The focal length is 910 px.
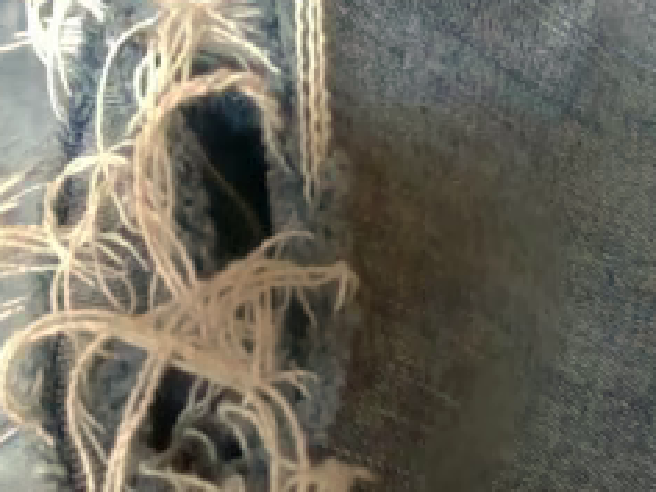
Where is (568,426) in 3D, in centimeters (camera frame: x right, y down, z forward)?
(4.6, 3.5, 17.8)

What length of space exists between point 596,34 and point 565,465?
0.276 ft

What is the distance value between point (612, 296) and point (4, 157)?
135 mm

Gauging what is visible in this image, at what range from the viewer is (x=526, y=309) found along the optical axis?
18.3cm

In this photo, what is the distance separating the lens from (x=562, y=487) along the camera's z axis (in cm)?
17.7

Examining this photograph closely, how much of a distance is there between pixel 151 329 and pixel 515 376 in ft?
0.31

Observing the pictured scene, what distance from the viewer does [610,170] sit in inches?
7.20

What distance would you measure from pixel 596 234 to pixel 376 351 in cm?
4.8

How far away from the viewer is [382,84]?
0.619ft

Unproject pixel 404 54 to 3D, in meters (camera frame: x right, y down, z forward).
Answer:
(0.015, -0.038, 0.188)

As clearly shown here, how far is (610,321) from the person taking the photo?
179 mm

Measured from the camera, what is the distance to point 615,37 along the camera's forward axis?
7.26 inches

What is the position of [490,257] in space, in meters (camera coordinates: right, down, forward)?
(0.032, 0.003, 0.185)

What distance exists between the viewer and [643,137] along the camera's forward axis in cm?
18.2

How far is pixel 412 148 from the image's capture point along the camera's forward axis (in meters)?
0.19

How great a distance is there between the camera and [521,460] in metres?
0.18
